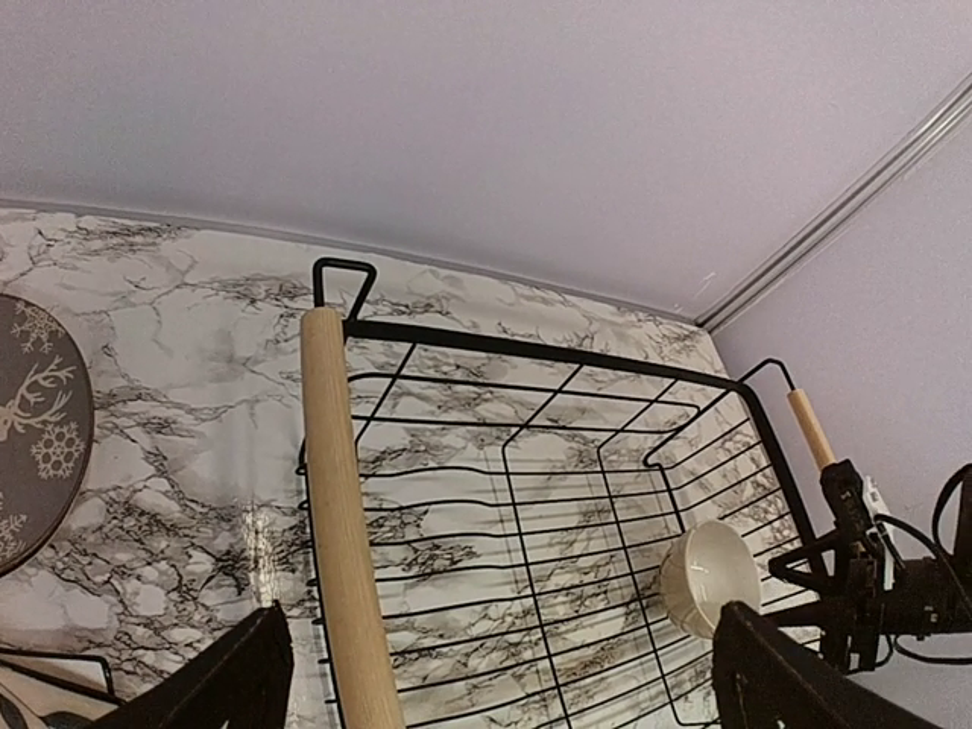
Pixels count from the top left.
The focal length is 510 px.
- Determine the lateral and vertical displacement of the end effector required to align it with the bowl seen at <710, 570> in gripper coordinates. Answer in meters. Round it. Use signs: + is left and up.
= (-0.21, -0.28)
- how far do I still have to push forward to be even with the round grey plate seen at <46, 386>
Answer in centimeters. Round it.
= 17
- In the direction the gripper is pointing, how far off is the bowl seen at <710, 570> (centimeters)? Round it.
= 28
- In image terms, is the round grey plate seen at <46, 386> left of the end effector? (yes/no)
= Yes.
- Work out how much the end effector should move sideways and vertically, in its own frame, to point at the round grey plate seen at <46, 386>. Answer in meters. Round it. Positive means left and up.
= (0.31, -0.03)
